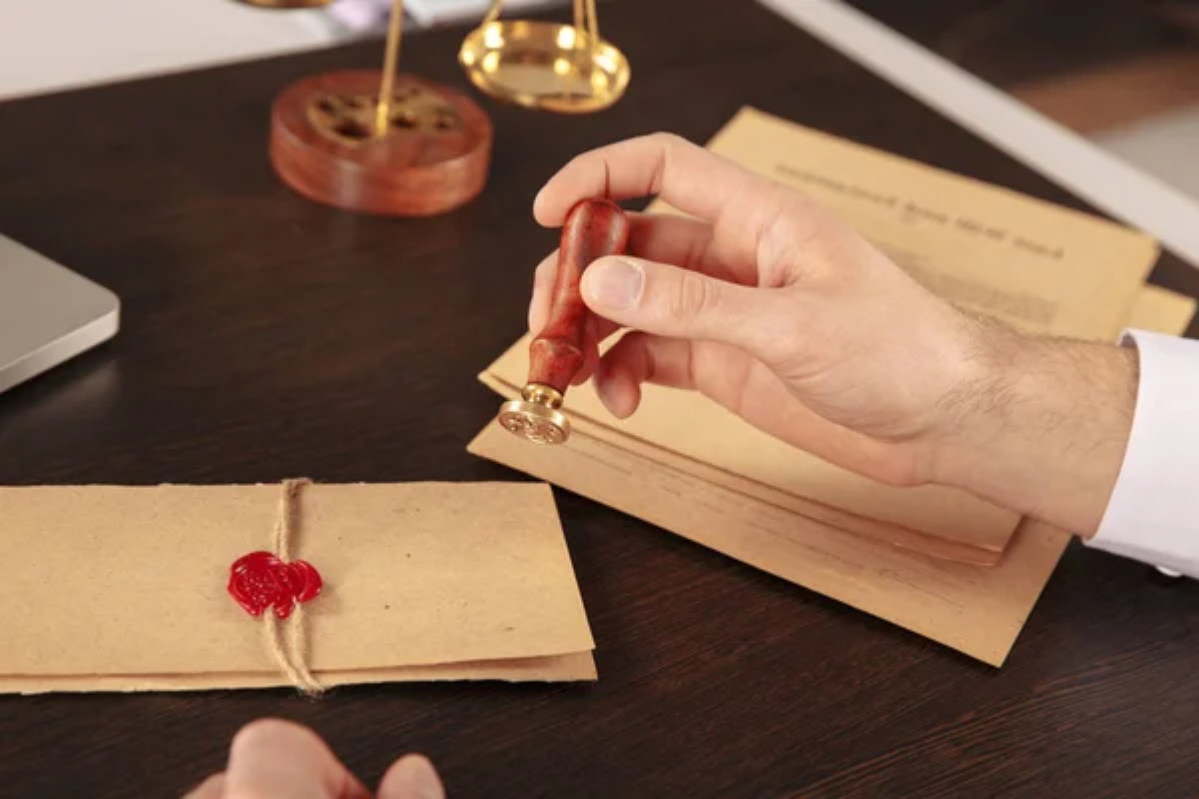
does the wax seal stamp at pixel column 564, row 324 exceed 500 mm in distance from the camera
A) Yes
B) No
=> A) Yes
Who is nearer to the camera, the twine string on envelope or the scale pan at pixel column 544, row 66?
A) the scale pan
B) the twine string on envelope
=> B) the twine string on envelope
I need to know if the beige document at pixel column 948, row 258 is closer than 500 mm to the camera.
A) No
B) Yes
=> A) No
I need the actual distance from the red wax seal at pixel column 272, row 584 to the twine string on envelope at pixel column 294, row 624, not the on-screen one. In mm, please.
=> 16 mm.
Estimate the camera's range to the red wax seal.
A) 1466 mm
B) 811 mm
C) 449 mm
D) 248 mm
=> B) 811 mm
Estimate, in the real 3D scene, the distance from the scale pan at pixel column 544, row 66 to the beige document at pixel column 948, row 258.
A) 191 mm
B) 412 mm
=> A) 191 mm
